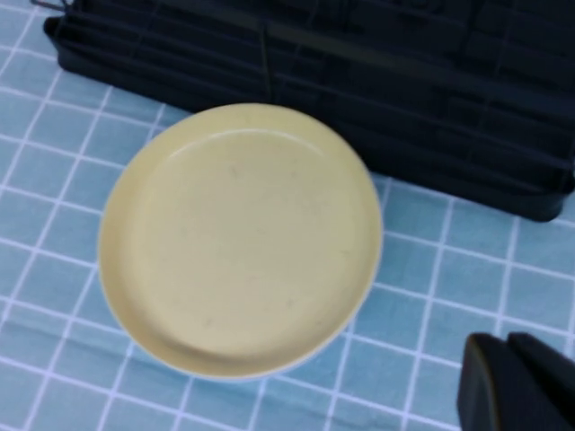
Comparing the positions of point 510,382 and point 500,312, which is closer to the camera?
point 510,382

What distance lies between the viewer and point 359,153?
1.424 ft

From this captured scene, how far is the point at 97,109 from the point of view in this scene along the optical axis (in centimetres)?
46.9

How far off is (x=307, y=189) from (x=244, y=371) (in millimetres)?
138

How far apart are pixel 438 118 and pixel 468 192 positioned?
6.6cm

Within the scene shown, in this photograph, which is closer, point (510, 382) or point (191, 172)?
point (510, 382)

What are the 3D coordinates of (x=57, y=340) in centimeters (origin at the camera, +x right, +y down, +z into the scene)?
(-16.6, 8.9, 40.9)

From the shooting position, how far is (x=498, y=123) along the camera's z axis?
1.429ft

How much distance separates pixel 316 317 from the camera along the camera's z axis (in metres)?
0.370

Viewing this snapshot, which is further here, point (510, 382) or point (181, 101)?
point (181, 101)

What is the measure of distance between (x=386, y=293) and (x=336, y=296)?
5.3cm

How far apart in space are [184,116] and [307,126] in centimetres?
12.1

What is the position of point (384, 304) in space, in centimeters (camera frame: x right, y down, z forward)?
(7.8, 6.2, 40.3)

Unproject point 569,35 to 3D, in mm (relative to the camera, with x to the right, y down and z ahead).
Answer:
(244, -158, 462)

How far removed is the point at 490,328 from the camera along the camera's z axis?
1.305ft

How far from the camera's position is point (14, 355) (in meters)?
0.408

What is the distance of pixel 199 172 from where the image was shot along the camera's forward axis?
0.416 m

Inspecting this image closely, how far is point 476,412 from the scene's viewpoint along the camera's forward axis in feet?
0.336

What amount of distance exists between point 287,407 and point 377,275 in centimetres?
11.6

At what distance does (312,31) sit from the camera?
32.7 centimetres

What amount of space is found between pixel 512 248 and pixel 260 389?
0.714 ft
